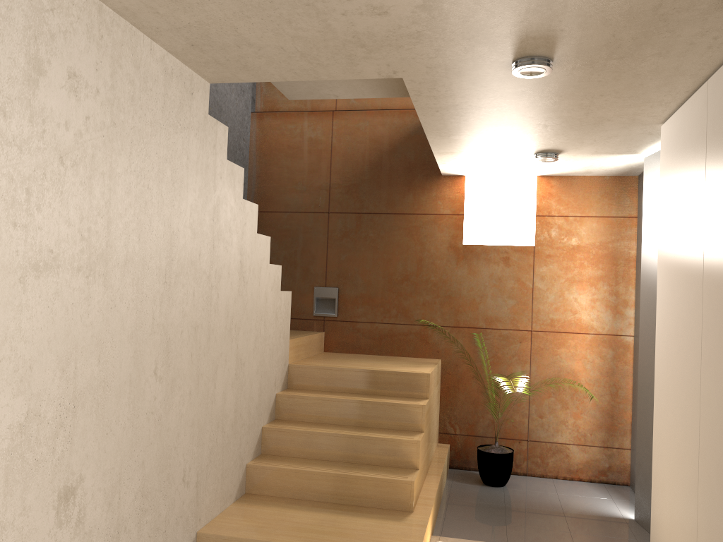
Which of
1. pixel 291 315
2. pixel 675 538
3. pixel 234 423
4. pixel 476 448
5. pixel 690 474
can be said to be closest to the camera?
pixel 690 474

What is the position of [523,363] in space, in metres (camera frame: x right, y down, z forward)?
(1.36, 0.78, 5.27)

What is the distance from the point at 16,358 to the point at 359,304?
376 cm

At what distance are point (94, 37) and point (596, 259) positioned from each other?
164 inches

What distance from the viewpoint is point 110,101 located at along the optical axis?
7.88 ft

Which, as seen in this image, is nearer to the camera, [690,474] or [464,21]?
[464,21]

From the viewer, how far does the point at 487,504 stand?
449cm

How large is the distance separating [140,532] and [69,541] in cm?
50

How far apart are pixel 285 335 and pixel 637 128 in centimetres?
269

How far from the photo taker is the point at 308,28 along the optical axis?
2.49 metres

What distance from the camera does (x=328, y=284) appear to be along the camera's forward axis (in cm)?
564

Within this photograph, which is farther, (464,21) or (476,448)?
(476,448)

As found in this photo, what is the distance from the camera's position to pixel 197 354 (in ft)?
10.5

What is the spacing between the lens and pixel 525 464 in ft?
17.2

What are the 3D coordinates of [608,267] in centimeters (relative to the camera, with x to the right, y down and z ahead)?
(203, -3, 516)

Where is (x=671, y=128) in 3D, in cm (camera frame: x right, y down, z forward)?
(168, -77, 339)

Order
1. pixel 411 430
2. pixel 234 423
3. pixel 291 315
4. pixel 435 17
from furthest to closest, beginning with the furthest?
pixel 291 315, pixel 411 430, pixel 234 423, pixel 435 17

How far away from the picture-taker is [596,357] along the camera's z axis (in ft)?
16.9

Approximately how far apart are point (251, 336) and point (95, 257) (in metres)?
1.66

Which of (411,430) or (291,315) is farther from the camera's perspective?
(291,315)

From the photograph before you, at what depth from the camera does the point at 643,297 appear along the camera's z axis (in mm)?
4285

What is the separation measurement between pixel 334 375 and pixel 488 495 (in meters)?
1.48

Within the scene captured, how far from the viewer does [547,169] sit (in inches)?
198
